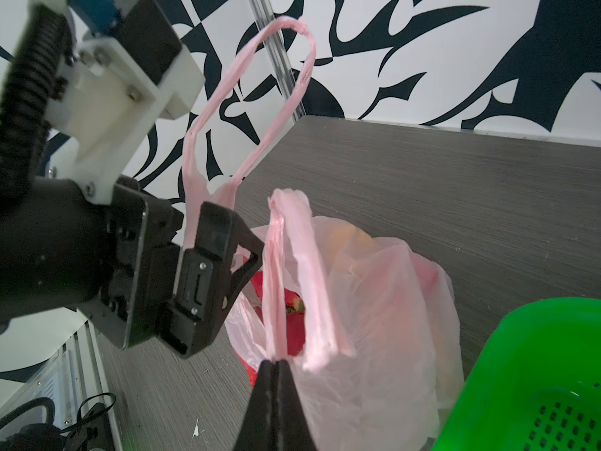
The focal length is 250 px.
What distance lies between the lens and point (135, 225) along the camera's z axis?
104mm

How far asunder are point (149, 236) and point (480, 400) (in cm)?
23.9

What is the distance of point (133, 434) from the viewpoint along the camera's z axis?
1.162 feet

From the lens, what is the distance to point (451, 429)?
0.19m

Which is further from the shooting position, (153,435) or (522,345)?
(153,435)

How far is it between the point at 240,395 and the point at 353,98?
59.7cm

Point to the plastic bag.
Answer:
[379, 296]

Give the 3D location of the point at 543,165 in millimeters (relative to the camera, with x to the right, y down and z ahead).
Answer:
(336, -78, 386)

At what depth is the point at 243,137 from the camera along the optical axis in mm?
655

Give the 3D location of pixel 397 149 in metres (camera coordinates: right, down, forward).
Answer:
(0.185, -0.138, 0.510)

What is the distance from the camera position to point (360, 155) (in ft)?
1.76

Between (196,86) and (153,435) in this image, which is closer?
(196,86)

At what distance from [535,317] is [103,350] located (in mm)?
650

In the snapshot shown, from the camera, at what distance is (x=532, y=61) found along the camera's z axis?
1.271 feet

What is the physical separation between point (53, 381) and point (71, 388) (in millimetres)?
71

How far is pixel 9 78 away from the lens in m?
0.07

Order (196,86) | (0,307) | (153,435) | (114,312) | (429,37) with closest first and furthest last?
(0,307) → (114,312) → (196,86) → (153,435) → (429,37)

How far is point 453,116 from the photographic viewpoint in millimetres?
501
